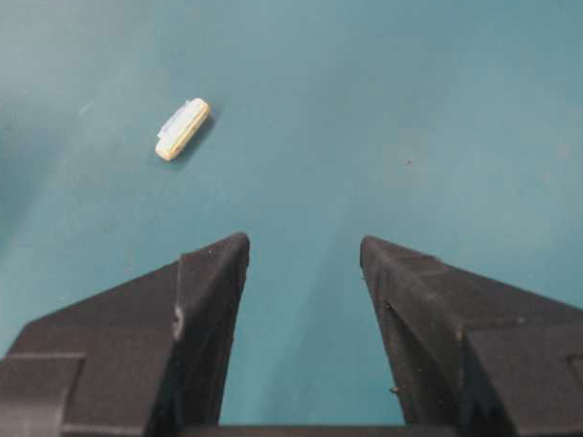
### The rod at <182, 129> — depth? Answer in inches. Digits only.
8.2

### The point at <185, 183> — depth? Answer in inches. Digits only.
8.2

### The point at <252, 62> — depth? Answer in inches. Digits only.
8.9

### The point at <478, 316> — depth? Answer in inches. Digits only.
3.3

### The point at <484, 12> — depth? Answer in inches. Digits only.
9.8

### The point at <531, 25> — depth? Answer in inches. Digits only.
9.9

